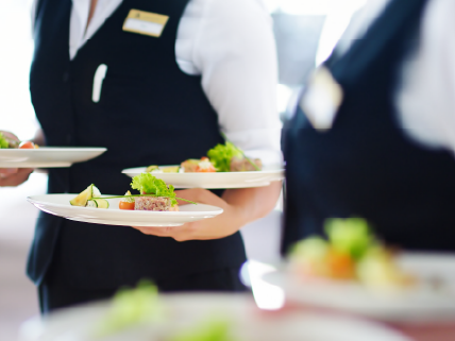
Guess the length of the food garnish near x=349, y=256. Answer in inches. 4
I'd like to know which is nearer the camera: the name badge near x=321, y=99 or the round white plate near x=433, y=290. round white plate
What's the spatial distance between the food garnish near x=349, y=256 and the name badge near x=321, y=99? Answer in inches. 6
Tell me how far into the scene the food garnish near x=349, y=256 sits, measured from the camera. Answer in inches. 20
